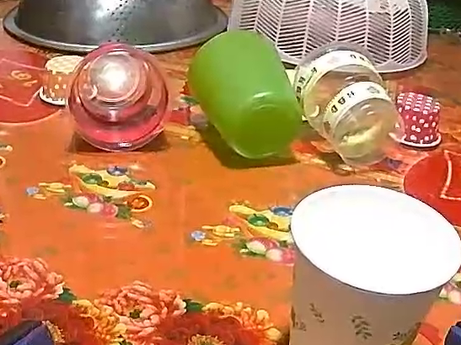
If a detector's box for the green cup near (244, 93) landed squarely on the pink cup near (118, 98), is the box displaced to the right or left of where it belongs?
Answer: left
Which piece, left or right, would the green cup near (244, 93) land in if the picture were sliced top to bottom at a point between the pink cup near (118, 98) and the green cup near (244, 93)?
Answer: right
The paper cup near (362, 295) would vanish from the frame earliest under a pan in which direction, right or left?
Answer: left
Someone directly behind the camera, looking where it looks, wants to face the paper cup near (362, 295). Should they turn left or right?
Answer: right
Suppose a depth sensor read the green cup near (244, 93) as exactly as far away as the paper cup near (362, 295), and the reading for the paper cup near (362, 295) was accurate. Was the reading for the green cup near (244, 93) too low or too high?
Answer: too low
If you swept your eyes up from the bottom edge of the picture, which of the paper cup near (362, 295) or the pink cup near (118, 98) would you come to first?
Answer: the paper cup
